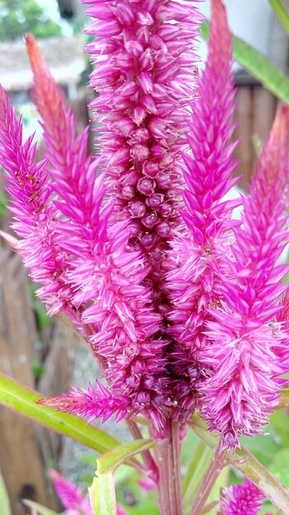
<question>I'd like to know the width of the pink flower spike at column 88, row 402.
A: 0.03 metres
B: 0.06 metres
C: 0.02 metres
D: 0.01 metres</question>
<answer>D</answer>
<question>Before I go further, how long is the celosia flower at column 98, row 274?
A: 0.18 metres
B: 0.05 metres
C: 0.35 metres
D: 0.09 metres</question>
<answer>D</answer>
<question>The celosia flower at column 98, row 274 less wide than 0.031 metres?
A: Yes
B: No</question>
<answer>A</answer>
<question>What length does the pink flower spike at column 88, row 402 have?
A: 0.01 metres
B: 0.02 metres</question>
<answer>B</answer>
